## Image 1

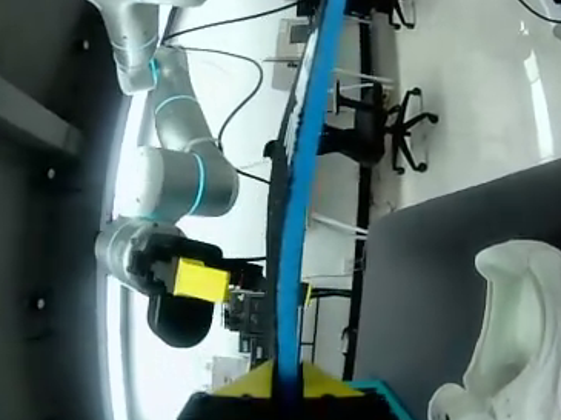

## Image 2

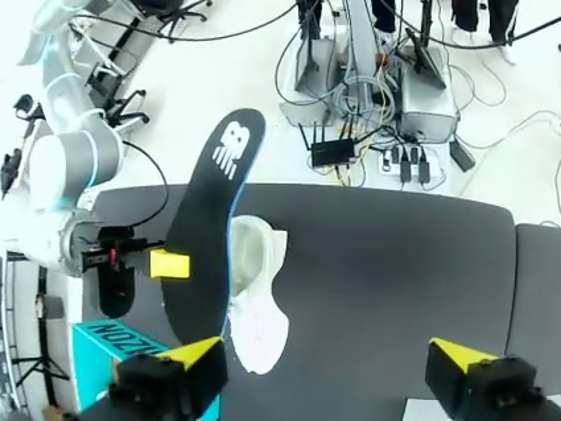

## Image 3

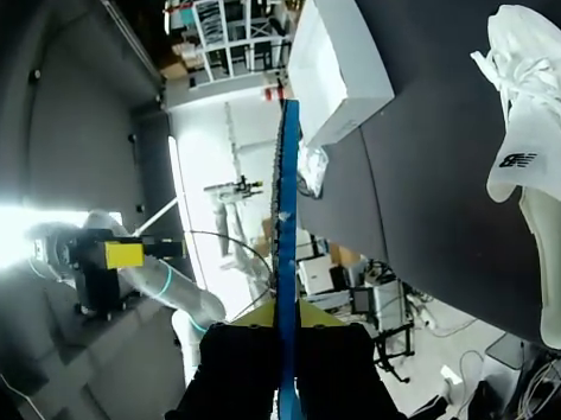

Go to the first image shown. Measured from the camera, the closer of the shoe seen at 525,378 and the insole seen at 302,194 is the insole.
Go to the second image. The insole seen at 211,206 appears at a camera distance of 27 centimeters.
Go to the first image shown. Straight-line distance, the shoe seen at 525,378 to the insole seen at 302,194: 22 centimeters.
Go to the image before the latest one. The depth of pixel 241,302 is 40 centimeters.
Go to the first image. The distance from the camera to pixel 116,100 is 317 centimeters.
